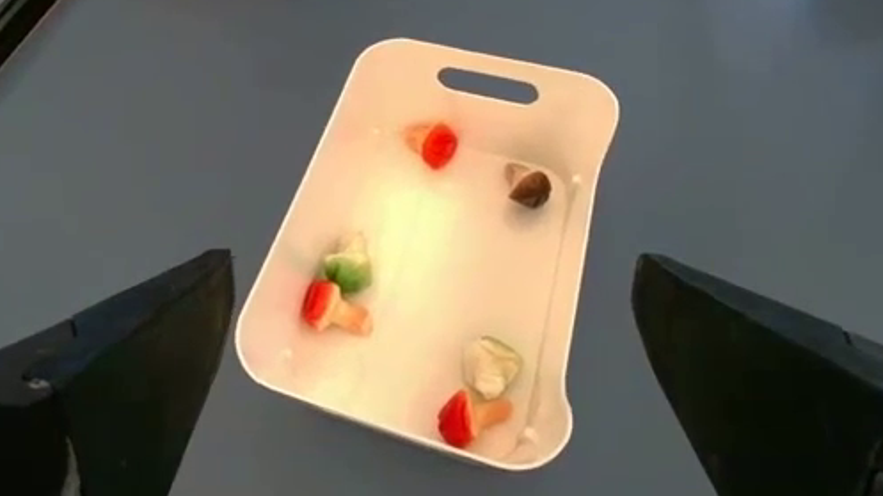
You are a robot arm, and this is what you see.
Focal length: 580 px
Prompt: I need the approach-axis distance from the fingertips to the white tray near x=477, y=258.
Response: 0.200 m

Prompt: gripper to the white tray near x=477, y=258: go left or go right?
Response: Right

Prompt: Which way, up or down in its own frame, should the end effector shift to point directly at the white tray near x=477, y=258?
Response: Down

